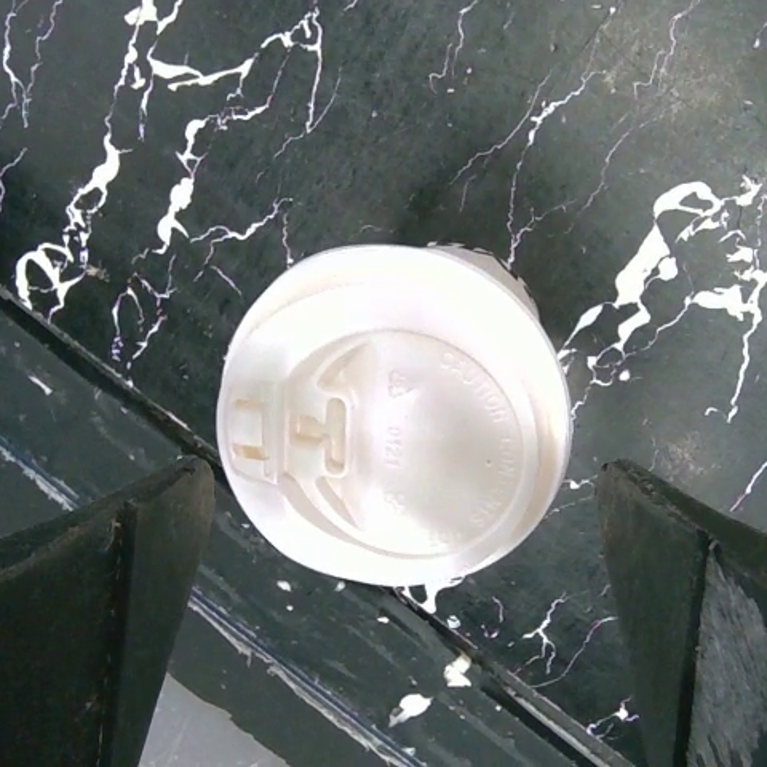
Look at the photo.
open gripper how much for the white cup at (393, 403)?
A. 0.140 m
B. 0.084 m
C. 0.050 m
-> B. 0.084 m
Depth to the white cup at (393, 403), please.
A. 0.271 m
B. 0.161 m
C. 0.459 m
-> B. 0.161 m
